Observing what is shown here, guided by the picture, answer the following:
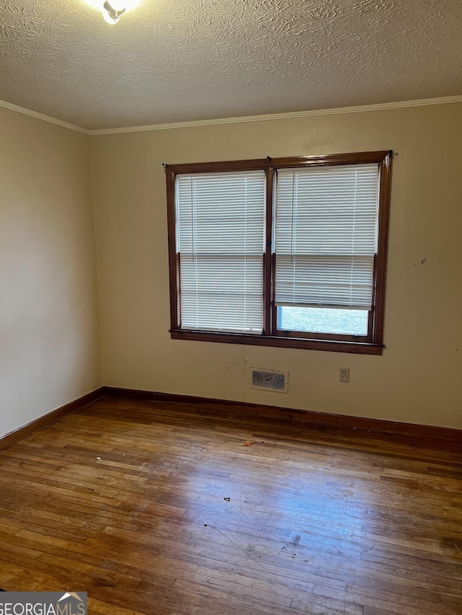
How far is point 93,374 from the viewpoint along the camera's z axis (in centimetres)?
418

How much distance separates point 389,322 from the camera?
3329mm

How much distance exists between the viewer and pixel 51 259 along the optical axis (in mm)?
3568

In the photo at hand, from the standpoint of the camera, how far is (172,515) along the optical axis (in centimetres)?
238

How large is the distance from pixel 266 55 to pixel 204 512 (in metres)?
2.63

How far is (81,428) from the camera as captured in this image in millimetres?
3540

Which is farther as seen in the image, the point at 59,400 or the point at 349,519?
the point at 59,400

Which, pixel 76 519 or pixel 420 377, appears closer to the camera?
pixel 76 519

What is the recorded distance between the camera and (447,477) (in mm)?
2753

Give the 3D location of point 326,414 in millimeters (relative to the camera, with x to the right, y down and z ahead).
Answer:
(838, 939, 3589)

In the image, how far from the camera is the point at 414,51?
2.22m

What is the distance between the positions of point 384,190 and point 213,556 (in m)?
2.76

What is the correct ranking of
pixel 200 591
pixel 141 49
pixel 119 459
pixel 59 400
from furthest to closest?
1. pixel 59 400
2. pixel 119 459
3. pixel 141 49
4. pixel 200 591

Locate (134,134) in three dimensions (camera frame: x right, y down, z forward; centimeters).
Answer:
(-90, -161, 380)

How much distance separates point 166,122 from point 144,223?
3.02ft

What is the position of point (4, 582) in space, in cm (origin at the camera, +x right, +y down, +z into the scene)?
(-105, 127, 189)

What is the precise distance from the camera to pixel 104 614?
174cm

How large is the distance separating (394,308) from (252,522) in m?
1.95

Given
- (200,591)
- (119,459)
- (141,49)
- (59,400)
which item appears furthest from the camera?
(59,400)

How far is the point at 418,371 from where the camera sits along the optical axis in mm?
3308

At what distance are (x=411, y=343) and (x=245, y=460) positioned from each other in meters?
1.61

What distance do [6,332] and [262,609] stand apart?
2.59 m

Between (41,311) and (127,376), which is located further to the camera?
(127,376)
